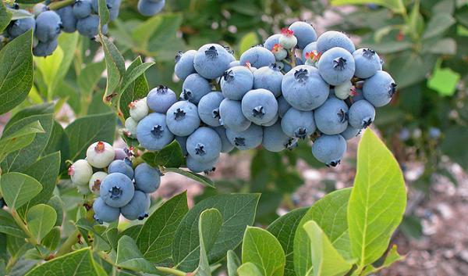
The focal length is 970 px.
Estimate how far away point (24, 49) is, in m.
0.401
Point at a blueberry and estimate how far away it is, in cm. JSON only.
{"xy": [304, 87], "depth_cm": 34.4}
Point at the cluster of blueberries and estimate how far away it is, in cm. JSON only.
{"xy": [265, 97], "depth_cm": 35.0}
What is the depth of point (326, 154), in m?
0.365
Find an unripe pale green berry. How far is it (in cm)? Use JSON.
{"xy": [100, 155], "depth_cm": 39.3}
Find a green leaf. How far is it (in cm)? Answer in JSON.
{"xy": [375, 199], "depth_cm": 33.9}
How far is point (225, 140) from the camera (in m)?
0.380
